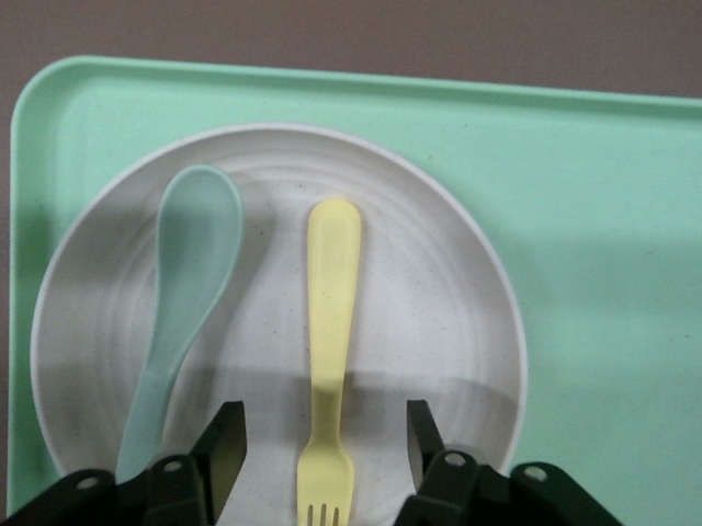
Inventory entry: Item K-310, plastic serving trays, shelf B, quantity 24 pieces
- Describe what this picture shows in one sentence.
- A pale green spoon and a yellow fork lie on a whitish round plate in a mint green tray, with two black gripper fingers at the bottom edge.
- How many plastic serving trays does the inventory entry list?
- The entry lists 24 pieces.
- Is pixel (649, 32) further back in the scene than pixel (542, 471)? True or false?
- true
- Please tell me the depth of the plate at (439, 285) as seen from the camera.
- 183 millimetres
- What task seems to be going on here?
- A gripper seems to be picking up or arranging utensils on a plate.
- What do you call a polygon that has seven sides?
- A heptagon
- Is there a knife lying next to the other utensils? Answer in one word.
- No
